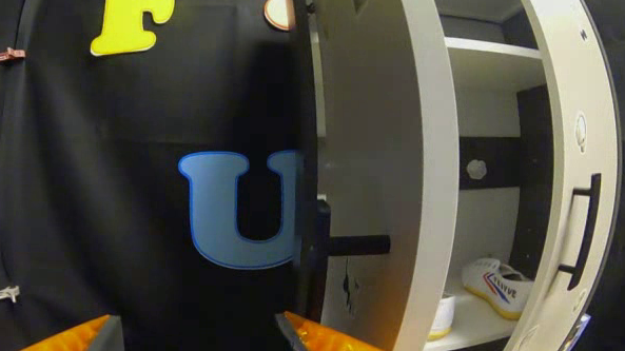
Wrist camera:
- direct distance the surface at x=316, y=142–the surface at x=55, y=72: 81cm
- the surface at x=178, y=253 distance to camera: 80cm
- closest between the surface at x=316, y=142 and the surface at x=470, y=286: the surface at x=316, y=142
